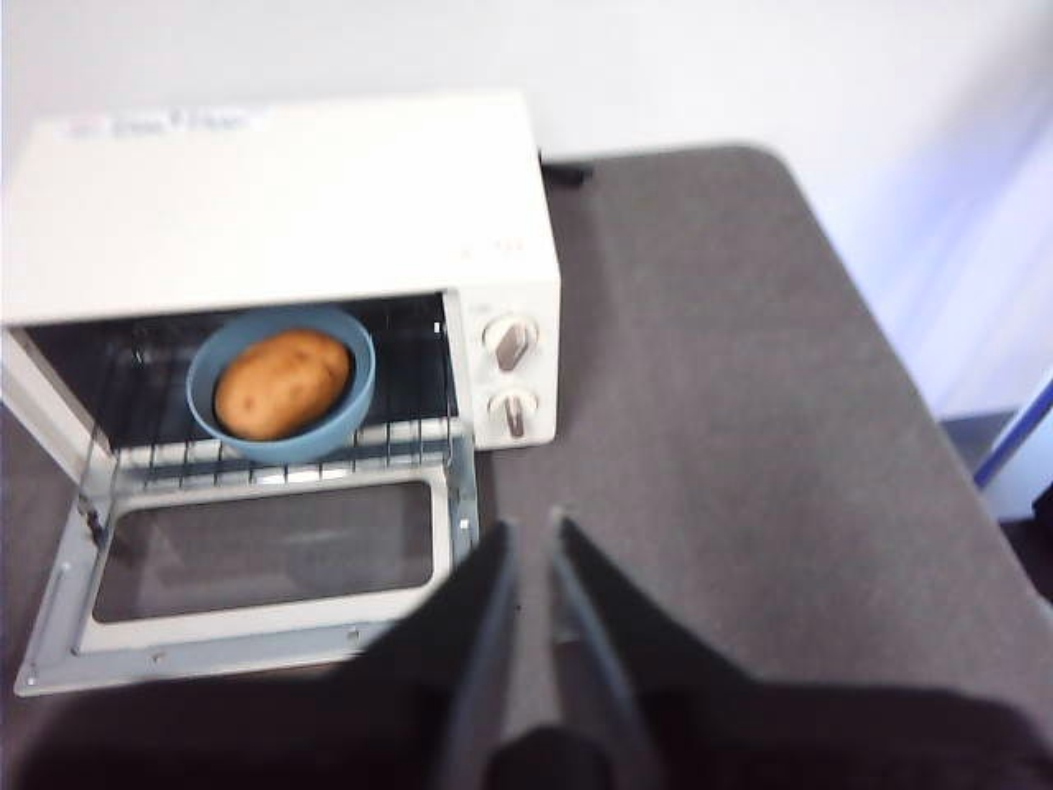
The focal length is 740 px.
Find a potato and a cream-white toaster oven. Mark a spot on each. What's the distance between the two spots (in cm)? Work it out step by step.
Potato: at (283, 382), depth ~ 49.0 cm
Cream-white toaster oven: at (158, 223), depth ~ 47.1 cm
Offset in the image plane ~ 12.4 cm
Depth offset = 49.0 - 47.1 = 1.9 cm
Distance = sqrt(offset in the image plane**2 + depth offset**2) = sqrt(12.4**2 + 1.9**2) = 12.5 cm
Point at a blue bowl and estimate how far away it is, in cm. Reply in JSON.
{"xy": [257, 325], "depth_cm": 51.2}
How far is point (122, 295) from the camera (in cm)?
42.8
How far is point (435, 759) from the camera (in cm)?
6.5
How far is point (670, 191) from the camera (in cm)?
83.7
